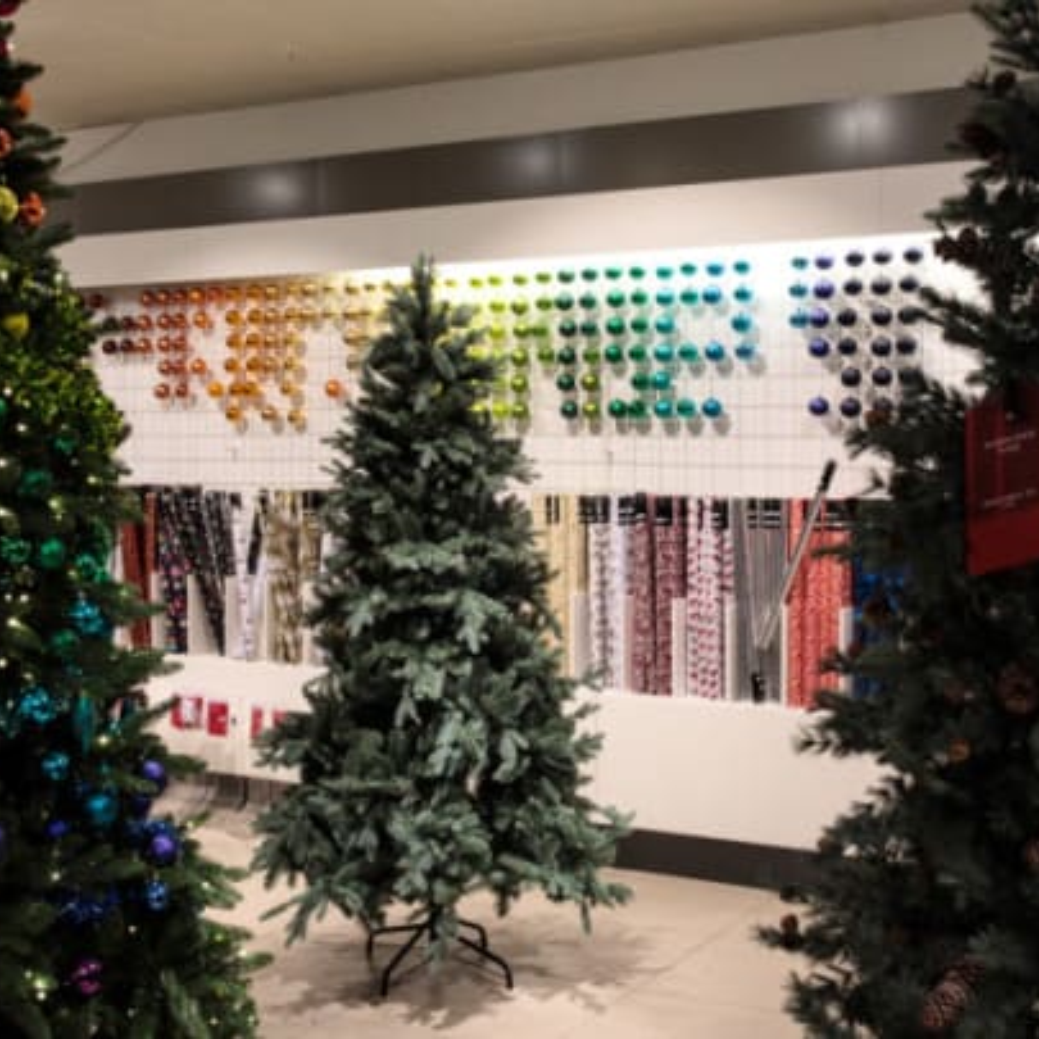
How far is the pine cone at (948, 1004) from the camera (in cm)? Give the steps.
Endpoints: (964, 974), (926, 1029)
Actual size ≈ 9.7 cm
Size in the image = √((964 - 926)² + (1029 - 974)²) = 67 px
Focal length ≈ 1630 px
Distance from the camera = focal length · actual size / size in the image = 1630 · 9.7 / 67 = 236.0 cm
